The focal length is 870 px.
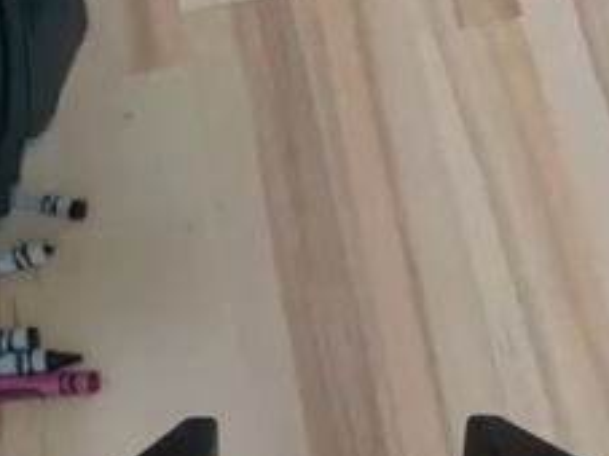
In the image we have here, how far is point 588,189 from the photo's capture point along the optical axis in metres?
0.345

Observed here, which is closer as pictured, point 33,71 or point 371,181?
point 33,71

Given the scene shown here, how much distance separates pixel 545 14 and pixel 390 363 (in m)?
0.161

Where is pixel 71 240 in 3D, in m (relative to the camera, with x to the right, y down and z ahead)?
(-0.091, 0.005, 0.335)

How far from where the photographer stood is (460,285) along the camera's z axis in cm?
33.1

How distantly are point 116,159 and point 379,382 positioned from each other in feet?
0.443

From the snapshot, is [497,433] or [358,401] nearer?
[497,433]

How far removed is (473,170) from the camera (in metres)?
0.347

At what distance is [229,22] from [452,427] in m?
0.186

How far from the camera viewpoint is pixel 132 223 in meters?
0.338

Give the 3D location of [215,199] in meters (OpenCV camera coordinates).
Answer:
(-0.035, -0.011, 0.341)

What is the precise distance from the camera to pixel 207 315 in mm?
326

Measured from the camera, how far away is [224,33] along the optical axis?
0.365 m

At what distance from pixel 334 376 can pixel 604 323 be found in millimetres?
103

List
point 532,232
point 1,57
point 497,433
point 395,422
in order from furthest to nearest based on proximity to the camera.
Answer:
point 532,232 > point 395,422 > point 1,57 > point 497,433

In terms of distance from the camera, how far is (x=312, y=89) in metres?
0.357

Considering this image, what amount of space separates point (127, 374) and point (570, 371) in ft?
0.536

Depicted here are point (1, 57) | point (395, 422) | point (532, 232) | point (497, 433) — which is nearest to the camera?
point (497, 433)

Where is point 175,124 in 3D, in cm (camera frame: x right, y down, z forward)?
(-5.2, -4.1, 35.1)

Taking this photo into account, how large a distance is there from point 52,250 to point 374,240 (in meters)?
0.124

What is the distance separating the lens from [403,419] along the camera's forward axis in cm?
31.4

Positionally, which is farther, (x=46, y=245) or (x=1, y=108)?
(x=46, y=245)

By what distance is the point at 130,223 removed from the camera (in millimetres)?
338
